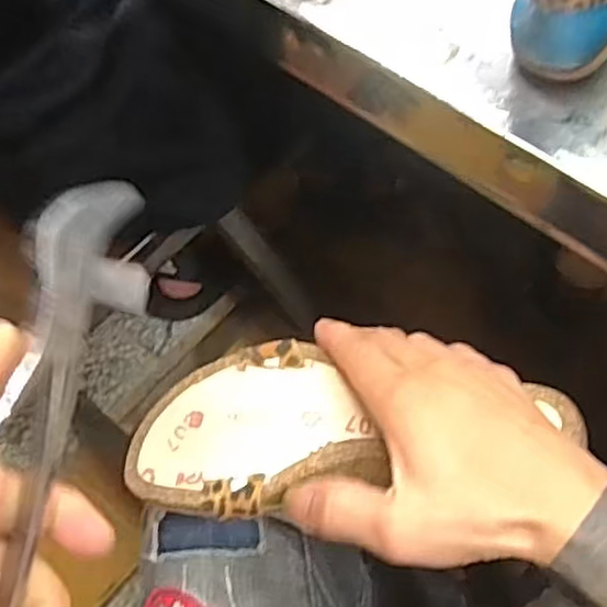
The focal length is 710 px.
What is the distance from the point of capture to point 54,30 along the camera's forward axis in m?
0.52

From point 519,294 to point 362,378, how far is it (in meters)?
0.90

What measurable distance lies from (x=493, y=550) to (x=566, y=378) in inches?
36.36

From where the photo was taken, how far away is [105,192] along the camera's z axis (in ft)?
0.97

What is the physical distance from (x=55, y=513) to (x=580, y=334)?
38.50 inches

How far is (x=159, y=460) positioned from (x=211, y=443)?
28 millimetres

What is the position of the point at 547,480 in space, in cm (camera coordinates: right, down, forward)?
(10.5, 7.7, 29.0)

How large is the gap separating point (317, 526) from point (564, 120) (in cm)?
24.1

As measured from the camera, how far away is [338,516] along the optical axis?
0.30 meters

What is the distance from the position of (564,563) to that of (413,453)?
0.256 feet

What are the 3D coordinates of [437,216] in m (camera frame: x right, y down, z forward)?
(0.231, -0.144, 1.190)

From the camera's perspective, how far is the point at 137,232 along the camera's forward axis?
27.09 inches

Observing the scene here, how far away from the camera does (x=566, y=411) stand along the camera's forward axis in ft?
1.18

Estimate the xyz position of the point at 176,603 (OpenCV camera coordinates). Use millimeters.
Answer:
(-63, 158, 387)

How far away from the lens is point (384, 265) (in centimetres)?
125.7

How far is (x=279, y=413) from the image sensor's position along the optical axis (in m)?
0.37

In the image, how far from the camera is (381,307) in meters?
1.28

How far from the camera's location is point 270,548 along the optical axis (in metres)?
0.38
